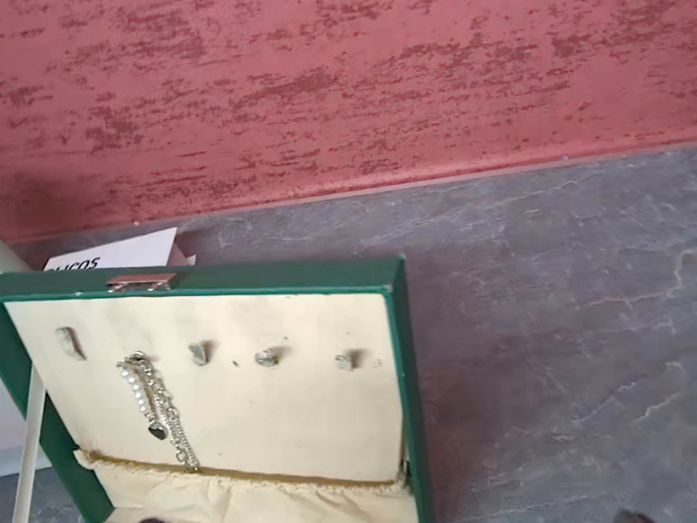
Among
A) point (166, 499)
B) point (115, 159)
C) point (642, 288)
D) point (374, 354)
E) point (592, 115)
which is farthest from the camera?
point (115, 159)

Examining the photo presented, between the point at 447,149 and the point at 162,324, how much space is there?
416 mm

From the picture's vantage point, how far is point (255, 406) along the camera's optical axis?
0.817 ft

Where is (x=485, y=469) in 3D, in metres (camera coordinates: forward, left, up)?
(0.327, -0.101, -0.142)

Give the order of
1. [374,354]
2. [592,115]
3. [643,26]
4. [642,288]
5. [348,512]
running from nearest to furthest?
[374,354], [348,512], [642,288], [643,26], [592,115]

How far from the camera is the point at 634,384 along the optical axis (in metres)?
0.34

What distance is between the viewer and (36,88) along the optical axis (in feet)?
1.80

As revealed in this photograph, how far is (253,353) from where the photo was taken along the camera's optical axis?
0.23m

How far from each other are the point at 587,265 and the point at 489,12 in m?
0.25

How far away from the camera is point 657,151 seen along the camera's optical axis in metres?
0.49

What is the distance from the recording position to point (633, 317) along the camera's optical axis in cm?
37.5

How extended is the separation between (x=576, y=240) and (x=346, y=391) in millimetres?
321

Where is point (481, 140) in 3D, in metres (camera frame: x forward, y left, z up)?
(0.547, -0.161, 0.134)

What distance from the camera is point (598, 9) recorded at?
0.44 meters

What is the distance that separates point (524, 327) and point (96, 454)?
0.33m

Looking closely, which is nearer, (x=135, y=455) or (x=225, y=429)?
(x=225, y=429)

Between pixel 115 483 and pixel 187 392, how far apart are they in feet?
0.34

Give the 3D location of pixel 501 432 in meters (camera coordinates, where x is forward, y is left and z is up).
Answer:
(0.341, -0.118, -0.121)

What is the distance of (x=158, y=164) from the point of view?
0.61m

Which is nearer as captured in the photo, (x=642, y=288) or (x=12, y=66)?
(x=642, y=288)

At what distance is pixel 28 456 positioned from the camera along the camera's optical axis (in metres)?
0.28

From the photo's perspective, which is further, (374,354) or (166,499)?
(166,499)

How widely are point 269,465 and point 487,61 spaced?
42.0 centimetres
